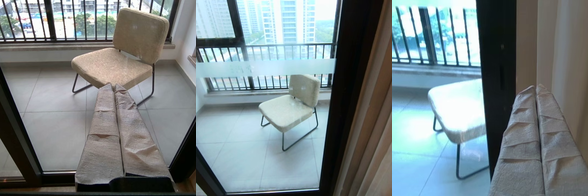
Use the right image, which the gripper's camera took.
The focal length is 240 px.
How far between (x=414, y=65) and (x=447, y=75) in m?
0.366

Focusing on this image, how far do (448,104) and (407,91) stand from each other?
105.6cm

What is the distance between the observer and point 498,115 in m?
0.663

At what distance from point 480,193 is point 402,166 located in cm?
62.5

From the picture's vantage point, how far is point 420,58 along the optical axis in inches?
99.61

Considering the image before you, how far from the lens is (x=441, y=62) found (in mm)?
2483

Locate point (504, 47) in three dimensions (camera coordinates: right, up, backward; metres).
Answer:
(0.036, 0.115, -0.561)

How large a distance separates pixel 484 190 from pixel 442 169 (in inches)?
14.04

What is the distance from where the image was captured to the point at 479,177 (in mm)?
1587

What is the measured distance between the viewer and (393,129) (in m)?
2.095

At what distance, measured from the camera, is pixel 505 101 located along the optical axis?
0.635 metres

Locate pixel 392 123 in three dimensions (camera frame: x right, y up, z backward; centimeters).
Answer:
(-83.0, -22.4, -216.2)

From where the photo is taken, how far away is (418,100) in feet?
7.928

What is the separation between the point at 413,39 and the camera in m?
2.423

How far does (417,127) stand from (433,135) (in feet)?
0.566

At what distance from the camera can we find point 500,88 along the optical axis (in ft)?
2.029

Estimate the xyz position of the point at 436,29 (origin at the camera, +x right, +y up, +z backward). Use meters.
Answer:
(-0.478, 0.623, -2.292)

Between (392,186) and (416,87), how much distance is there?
1212mm
